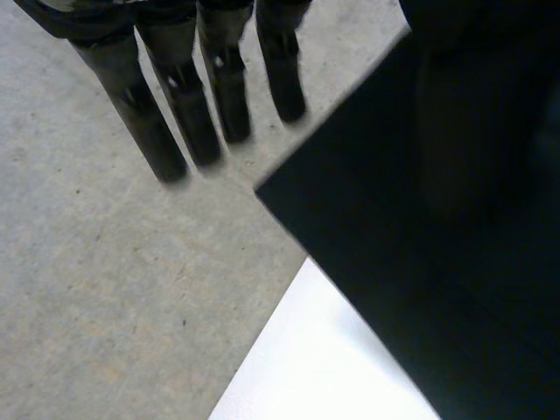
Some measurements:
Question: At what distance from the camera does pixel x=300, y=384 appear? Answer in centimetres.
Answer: approx. 29.0 cm

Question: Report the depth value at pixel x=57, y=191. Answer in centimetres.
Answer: approx. 45.4 cm

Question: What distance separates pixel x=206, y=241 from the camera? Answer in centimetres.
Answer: approx. 49.1 cm

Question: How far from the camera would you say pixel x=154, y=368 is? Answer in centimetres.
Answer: approx. 46.4 cm

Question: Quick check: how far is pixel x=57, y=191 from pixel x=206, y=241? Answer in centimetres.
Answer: approx. 20.8 cm

